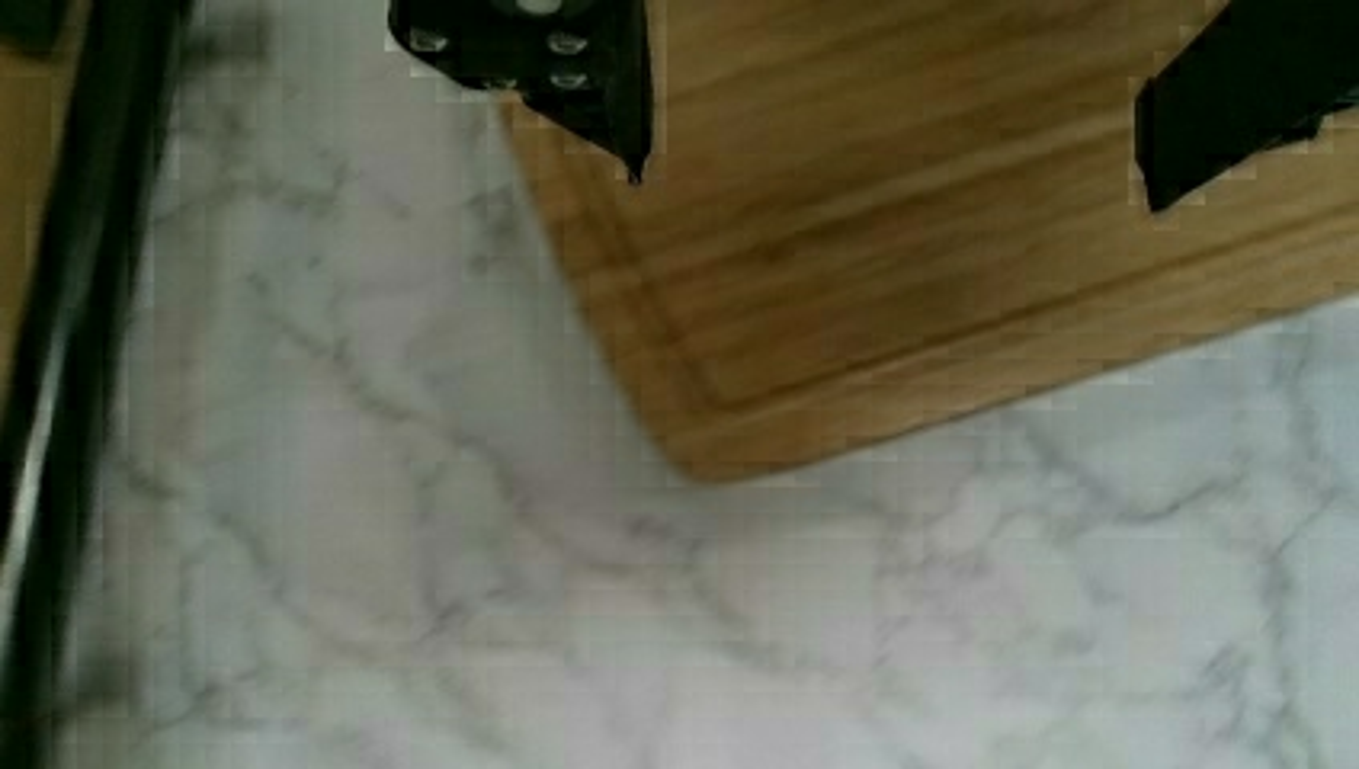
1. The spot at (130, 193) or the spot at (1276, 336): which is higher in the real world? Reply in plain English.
The spot at (130, 193) is higher.
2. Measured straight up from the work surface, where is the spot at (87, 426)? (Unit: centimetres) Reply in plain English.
Its height is 8.5 cm.
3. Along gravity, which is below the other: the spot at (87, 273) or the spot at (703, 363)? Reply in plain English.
The spot at (703, 363) is lower.
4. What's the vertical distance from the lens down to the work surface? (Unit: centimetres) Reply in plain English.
The camera is at 31.7 cm.
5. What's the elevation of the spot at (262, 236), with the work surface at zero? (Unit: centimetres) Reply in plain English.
It's 0.0 cm up.
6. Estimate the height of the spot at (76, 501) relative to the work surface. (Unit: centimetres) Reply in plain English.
It's 8.4 cm up.
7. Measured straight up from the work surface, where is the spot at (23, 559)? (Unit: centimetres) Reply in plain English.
It's 9.4 cm up.
